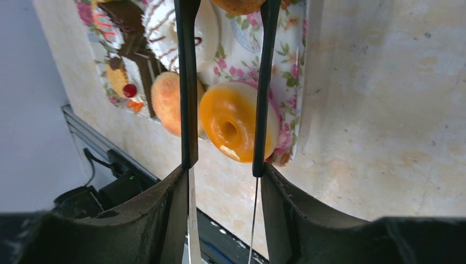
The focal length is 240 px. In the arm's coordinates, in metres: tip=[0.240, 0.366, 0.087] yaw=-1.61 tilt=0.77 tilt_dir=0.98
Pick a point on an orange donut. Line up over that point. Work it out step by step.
Orange donut: at (227, 105)
Spot straight below the gripper: (280, 128)
Error right in the picture ≈ -0.026 m
Error up in the picture ≈ 0.024 m
Picture right, in the arm's axes = (cos(yaw), sin(yaw)) = (cos(-1.61), sin(-1.61)) = (-0.039, -0.999)
Picture up, in the arm's axes = (-sin(yaw), cos(yaw)) = (0.999, -0.039)
Move = error right × picture right + error up × picture up = -0.026 × (-0.039, -0.999) + 0.024 × (0.999, -0.039) = (0.025, 0.025) m
Target = tip + move = (0.240, 0.366) + (0.025, 0.025) = (0.265, 0.391) m
Distance to move = √(0.025² + 0.025²) = 0.035 m
Lined up already (within 0.02 m)? 0.035 ≥ 0.02, so no
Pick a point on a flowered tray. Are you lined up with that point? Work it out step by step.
Flowered tray: at (242, 30)
Spot straight below the gripper: (280, 128)
Error right in the picture ≈ -0.038 m
Error up in the picture ≈ 0.072 m
Picture right, in the arm's axes = (cos(yaw), sin(yaw)) = (cos(-1.61), sin(-1.61)) = (-0.039, -0.999)
Picture up, in the arm's axes = (-sin(yaw), cos(yaw)) = (0.999, -0.039)
Move = error right × picture right + error up × picture up = -0.038 × (-0.039, -0.999) + 0.072 × (0.999, -0.039) = (0.073, 0.035) m
Target = tip + move = (0.240, 0.366) + (0.073, 0.035) = (0.313, 0.401) m
Distance to move = √(0.073² + 0.035²) = 0.081 m
Lined up (within 0.02 m)? 0.081 ≥ 0.02, so no
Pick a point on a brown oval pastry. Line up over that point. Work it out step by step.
Brown oval pastry: at (165, 87)
Spot straight below the gripper: (280, 128)
Error right in the picture ≈ -0.098 m
Error up in the picture ≈ 0.023 m
Picture right, in the arm's axes = (cos(yaw), sin(yaw)) = (cos(-1.61), sin(-1.61)) = (-0.039, -0.999)
Picture up, in the arm's axes = (-sin(yaw), cos(yaw)) = (0.999, -0.039)
Move = error right × picture right + error up × picture up = -0.098 × (-0.039, -0.999) + 0.023 × (0.999, -0.039) = (0.027, 0.097) m
Target = tip + move = (0.240, 0.366) + (0.027, 0.097) = (0.267, 0.463) m
Distance to move = √(0.027² + 0.097²) = 0.101 m
Lined up already (within 0.02 m)? 0.101 ≥ 0.02, so no
